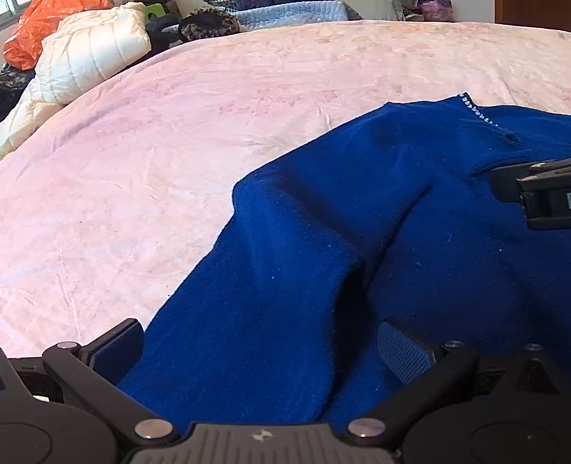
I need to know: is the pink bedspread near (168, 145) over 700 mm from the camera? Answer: Nope.
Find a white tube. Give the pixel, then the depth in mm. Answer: White tube not found.
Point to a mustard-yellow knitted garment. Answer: Not in this picture.
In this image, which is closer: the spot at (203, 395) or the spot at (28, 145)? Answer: The spot at (203, 395).
